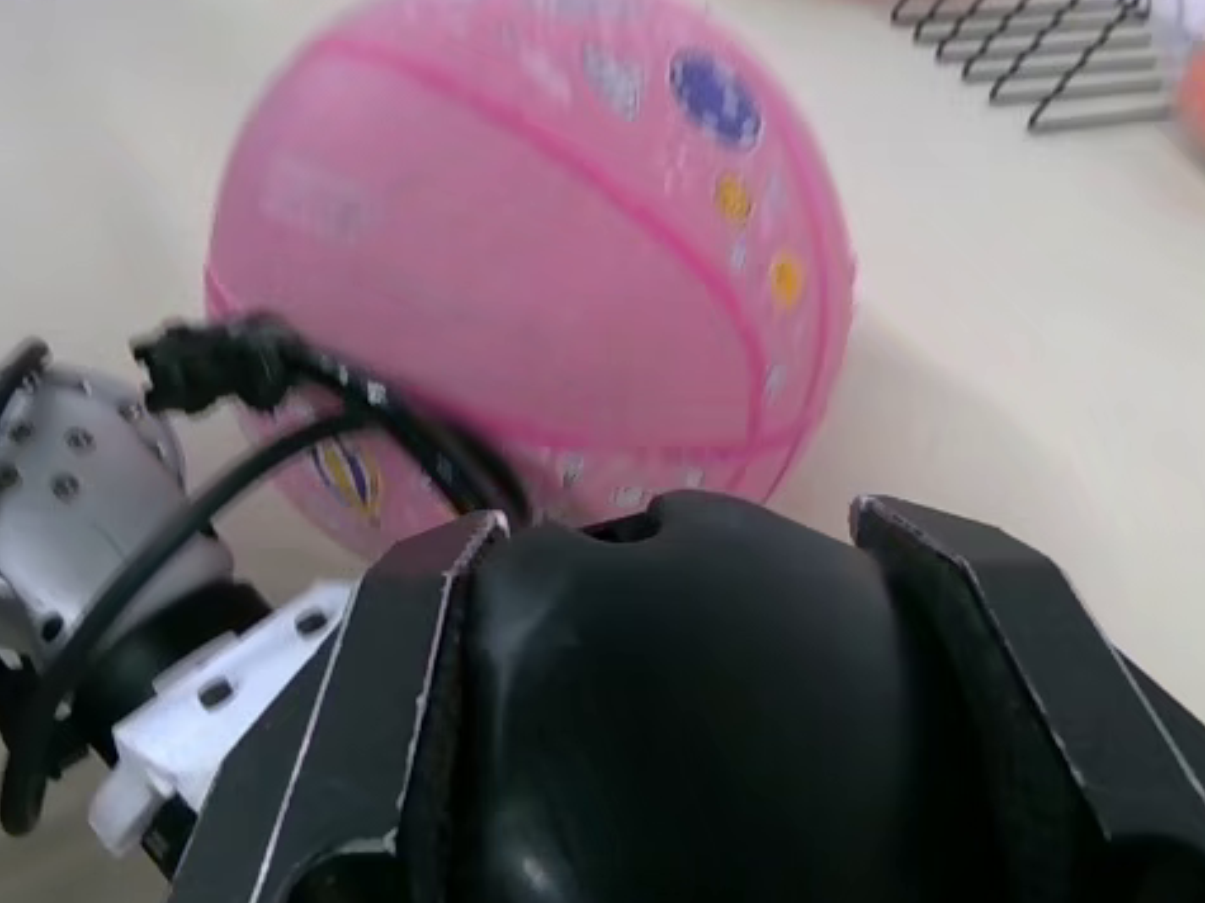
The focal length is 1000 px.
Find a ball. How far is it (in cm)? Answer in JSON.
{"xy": [523, 188], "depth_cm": 21.9}
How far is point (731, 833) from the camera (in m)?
0.062
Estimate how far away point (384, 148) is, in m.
0.225
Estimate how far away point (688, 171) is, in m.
0.227
